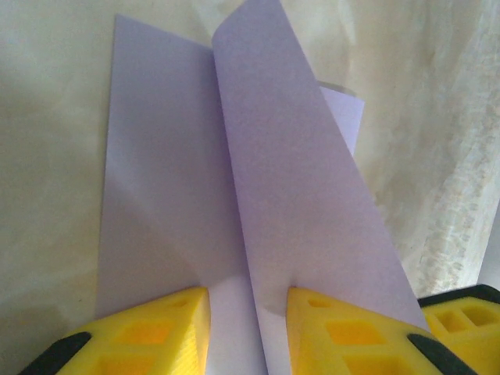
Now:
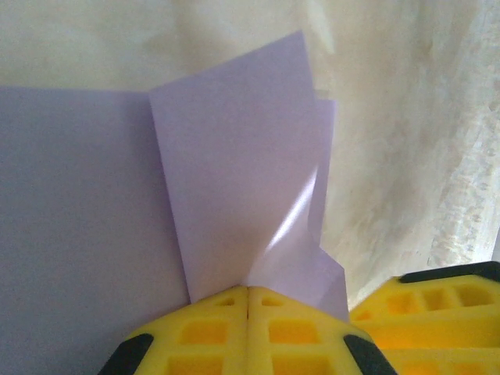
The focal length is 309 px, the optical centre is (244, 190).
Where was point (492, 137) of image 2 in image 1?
[483, 152]
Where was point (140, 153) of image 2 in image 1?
[203, 95]
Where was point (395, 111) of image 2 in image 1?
[401, 106]
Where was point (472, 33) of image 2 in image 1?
[469, 49]
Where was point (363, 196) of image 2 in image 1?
[369, 179]
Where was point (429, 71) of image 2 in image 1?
[431, 76]
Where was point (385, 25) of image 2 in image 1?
[397, 28]
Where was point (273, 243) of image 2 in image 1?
moved
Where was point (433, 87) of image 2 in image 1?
[433, 92]
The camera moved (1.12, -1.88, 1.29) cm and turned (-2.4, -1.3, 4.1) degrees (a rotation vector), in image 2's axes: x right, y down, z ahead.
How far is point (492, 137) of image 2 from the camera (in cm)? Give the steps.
Match in image 1: (483, 152)
Lens distortion: small
Without the rotation = (483, 152) rotated by (2.4, 1.3, -4.1) degrees = (492, 120)
Shift in y = 120 − 137 = -17 px
Pixels from centre = 120 − 190 = -70 px
Depth = (focal length × move down − pixels from centre × move ahead) / shift = (309 × (-1.88) − (-70) × 1.29) / (-17) = (-580.92 − (-90.3)) / (-17) = -490.62 / (-17) = 28.9 cm
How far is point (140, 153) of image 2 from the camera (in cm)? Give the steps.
Match in image 1: (203, 95)
Lens distortion: small
Without the rotation = (203, 95) rotated by (2.4, 1.3, -4.1) degrees = (202, 84)
Shift in y = 84 − 153 = -69 px
Pixels from centre = 84 − 190 = -106 px
Depth = (focal length × move down − pixels from centre × move ahead) / shift = (309 × (-1.88) − (-106) × 1.29) / (-69) = (-580.92 − (-136.74)) / (-69) = -444.18 / (-69) = 6.4 cm
